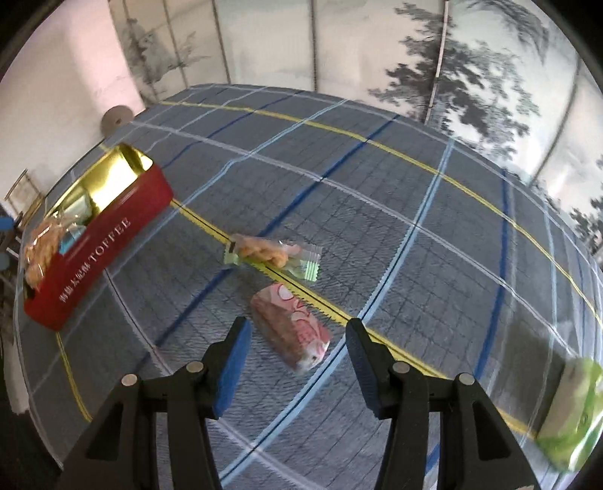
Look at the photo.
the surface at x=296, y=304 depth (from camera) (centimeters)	12.8
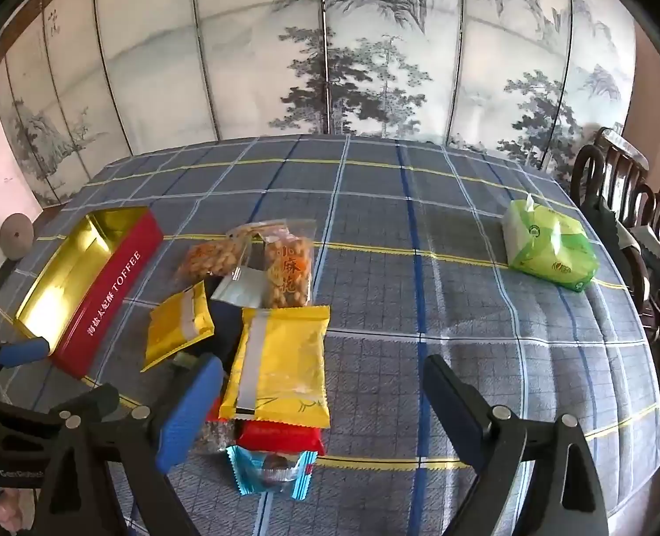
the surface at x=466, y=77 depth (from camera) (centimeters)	73.9
